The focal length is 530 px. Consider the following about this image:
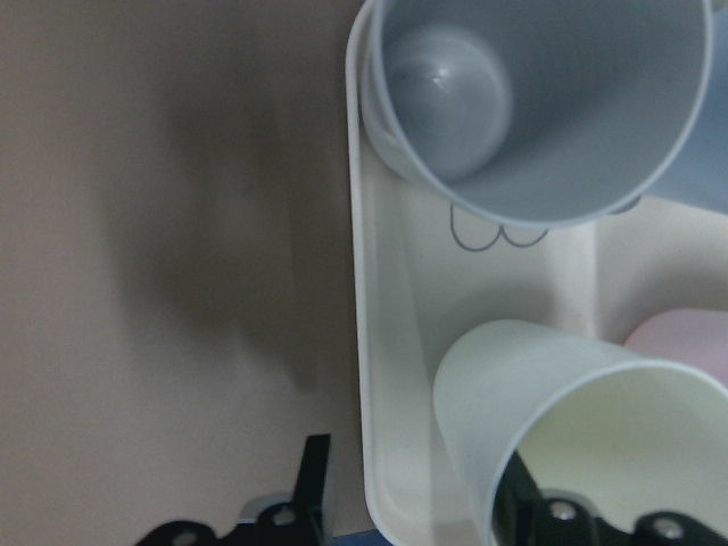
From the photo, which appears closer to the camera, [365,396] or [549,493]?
[549,493]

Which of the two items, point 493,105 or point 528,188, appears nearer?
point 528,188

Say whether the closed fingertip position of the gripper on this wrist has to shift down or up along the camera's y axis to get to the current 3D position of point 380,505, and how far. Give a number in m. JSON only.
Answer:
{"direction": "down", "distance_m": 0.034}

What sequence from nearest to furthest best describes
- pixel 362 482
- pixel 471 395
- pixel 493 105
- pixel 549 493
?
pixel 549 493
pixel 471 395
pixel 493 105
pixel 362 482

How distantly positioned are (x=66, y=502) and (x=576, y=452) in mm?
188

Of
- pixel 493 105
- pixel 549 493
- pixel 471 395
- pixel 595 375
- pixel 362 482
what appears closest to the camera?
pixel 549 493

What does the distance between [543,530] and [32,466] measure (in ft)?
0.590

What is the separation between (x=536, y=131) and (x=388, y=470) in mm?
138

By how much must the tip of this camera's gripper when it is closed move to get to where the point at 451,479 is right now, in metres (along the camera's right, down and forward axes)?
(0.022, 0.026, 0.055)

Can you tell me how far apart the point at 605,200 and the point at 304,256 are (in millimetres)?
108

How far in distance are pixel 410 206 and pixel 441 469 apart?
0.107 meters

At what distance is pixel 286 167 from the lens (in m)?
0.188

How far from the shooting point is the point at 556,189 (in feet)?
0.446

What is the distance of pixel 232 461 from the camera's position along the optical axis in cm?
20.2

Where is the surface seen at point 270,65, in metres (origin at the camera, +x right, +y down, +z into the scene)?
(-0.033, -0.072, 0.181)

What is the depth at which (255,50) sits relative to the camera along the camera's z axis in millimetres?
180

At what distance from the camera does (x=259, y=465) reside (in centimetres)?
20.4

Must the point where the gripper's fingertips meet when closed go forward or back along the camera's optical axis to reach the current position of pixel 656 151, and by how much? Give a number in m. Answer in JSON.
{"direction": "back", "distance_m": 0.040}

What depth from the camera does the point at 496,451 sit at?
13.6 centimetres

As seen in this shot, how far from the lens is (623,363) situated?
0.477 feet

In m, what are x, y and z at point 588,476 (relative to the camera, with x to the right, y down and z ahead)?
(0.075, 0.069, 0.180)

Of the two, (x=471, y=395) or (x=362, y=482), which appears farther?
(x=362, y=482)

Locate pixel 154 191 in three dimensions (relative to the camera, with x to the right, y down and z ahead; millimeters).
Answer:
(-74, -29, 183)

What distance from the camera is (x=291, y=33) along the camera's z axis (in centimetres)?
18.0

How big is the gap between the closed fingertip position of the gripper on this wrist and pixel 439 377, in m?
0.047

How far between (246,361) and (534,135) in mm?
128

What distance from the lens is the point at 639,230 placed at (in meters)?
0.212
